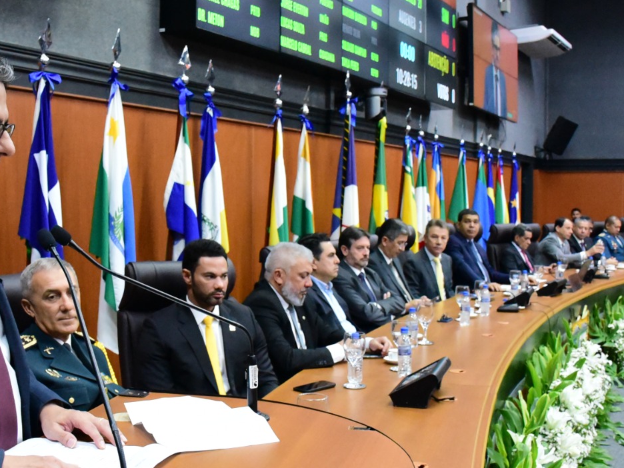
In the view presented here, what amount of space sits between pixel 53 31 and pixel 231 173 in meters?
1.63

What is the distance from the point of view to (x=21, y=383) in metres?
1.36

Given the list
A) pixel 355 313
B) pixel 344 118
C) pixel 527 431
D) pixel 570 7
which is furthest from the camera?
pixel 570 7

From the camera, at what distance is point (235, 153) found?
5.15 metres

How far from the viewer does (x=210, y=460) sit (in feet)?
4.29

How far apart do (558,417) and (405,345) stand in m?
0.79

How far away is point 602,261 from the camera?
26.5 feet

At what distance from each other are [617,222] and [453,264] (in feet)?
14.1

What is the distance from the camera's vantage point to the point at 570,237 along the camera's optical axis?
9.05 m

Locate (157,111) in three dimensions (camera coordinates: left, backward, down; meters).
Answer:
(0.91, -4.45, -0.73)

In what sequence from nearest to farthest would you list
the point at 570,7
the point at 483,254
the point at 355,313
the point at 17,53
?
the point at 17,53 → the point at 355,313 → the point at 483,254 → the point at 570,7

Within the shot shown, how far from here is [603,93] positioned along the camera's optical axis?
507 inches

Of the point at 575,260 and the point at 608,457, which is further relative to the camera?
the point at 575,260

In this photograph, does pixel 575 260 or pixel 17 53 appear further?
pixel 575 260

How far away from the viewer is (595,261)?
26.5 feet

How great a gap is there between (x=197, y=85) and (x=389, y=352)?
2489mm

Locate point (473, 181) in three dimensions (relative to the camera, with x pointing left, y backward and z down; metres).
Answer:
(-2.08, -10.03, -0.68)

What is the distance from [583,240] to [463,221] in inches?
124

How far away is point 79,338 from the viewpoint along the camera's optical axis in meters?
2.60

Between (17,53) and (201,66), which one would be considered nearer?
(17,53)

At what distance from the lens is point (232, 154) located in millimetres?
5114

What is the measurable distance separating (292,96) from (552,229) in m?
5.40

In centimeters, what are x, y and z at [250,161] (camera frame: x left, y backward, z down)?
(43, -531, -51)
